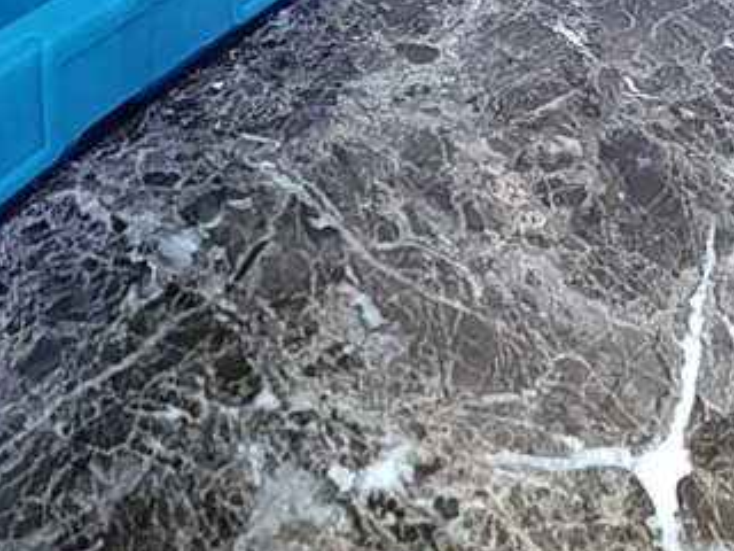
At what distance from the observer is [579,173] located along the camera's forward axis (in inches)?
9.80

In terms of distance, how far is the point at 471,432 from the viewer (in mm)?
174

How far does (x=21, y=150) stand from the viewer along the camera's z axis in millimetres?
171

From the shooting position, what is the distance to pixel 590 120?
27.3 cm

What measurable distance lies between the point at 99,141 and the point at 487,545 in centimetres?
15.9

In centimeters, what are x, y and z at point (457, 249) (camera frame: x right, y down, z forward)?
(2.5, -0.7, 21.5)

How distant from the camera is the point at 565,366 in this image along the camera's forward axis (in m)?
0.19

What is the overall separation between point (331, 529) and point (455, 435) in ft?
0.12

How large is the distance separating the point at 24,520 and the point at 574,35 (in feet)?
0.92

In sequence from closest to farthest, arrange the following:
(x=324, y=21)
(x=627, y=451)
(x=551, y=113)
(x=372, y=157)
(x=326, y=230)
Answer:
(x=627, y=451), (x=326, y=230), (x=372, y=157), (x=551, y=113), (x=324, y=21)

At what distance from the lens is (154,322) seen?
0.18 meters

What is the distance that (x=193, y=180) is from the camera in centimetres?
21.8

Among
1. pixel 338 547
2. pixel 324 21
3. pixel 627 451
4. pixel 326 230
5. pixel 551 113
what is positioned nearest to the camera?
pixel 338 547

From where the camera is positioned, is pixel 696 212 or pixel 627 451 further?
pixel 696 212

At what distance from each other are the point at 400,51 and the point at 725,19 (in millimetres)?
200

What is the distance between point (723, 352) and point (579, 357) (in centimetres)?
4.6

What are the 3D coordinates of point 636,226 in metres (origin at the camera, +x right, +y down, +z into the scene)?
(0.084, -0.015, 0.235)

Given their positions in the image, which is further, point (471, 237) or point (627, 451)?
point (471, 237)

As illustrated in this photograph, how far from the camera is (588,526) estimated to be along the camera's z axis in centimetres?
16.2

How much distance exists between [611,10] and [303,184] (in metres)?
0.20

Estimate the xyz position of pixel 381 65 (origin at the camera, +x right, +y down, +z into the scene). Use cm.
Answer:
(0.6, -7.5, 27.6)

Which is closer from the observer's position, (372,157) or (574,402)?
(574,402)

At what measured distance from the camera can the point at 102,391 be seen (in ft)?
0.54
